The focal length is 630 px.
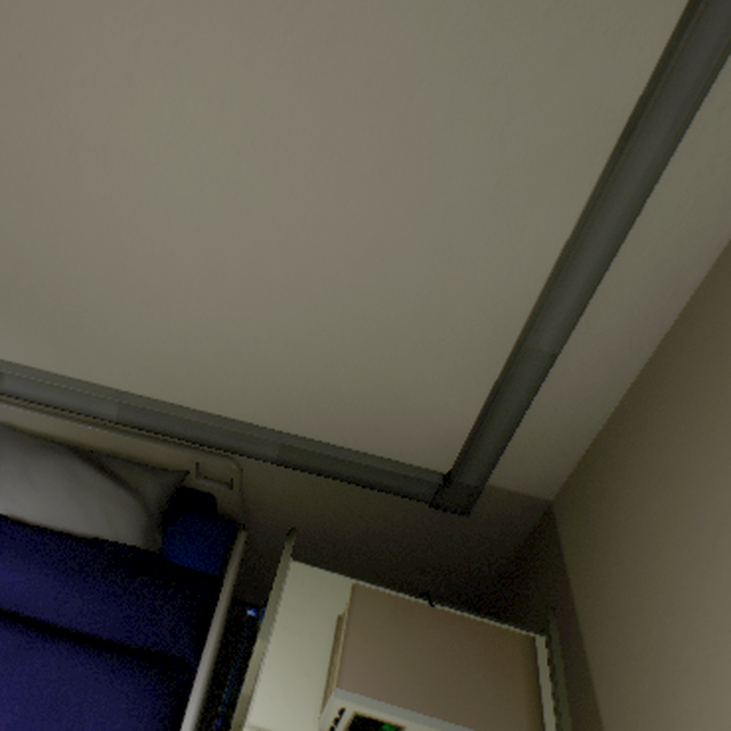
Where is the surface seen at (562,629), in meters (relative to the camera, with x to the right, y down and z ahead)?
(0.52, 0.71, 1.71)

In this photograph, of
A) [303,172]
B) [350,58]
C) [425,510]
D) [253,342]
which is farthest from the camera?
[425,510]

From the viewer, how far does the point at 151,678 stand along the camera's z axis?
152 centimetres

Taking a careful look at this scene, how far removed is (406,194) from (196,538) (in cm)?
121

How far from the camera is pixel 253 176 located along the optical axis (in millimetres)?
1483

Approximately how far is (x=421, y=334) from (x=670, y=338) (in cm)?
59

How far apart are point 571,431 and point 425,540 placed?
2.04ft

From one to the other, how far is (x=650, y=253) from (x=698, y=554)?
670 millimetres

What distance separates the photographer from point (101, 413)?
1.85 meters

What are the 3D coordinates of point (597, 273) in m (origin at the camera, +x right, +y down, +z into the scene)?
(0.52, -0.20, 1.52)

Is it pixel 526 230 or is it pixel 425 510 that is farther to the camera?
pixel 425 510

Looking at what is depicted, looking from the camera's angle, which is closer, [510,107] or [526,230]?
[510,107]

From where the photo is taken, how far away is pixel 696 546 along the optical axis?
1.31 m

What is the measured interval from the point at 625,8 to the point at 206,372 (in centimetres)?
127

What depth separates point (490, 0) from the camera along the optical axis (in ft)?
4.21

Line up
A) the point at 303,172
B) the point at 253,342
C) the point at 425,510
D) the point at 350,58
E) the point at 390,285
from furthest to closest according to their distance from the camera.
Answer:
the point at 425,510
the point at 253,342
the point at 390,285
the point at 303,172
the point at 350,58

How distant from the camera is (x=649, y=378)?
166 cm

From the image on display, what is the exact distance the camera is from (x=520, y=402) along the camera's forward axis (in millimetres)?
1734

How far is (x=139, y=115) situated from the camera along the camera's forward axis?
1417mm

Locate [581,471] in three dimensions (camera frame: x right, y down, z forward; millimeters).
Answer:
(606, 308, 1860)

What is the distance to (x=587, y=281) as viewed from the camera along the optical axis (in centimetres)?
153

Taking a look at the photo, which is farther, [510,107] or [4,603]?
[4,603]

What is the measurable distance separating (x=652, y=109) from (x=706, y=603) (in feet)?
3.12
